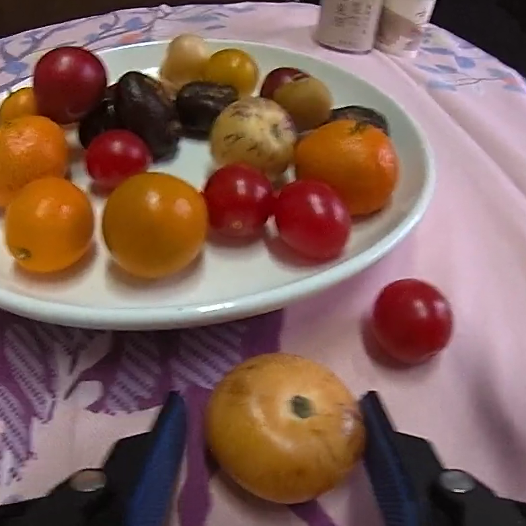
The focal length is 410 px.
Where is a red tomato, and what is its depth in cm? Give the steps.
Location: (411, 321)
Endpoints: (408, 278), (408, 366)
Span in the image = 366 - 278 = 88 px
True span: about 3.1 cm
Distance from the camera = focal length * true span / span in the image = 410 * 3.1 / 88 = 14.4 cm
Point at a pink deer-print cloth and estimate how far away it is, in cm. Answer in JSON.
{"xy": [512, 429], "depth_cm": 13.2}
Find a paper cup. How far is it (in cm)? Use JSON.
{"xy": [405, 15], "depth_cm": 36.1}
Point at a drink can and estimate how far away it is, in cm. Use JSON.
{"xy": [350, 11], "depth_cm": 34.7}
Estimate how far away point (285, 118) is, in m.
0.175
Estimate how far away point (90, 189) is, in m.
0.182
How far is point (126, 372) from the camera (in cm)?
13.7
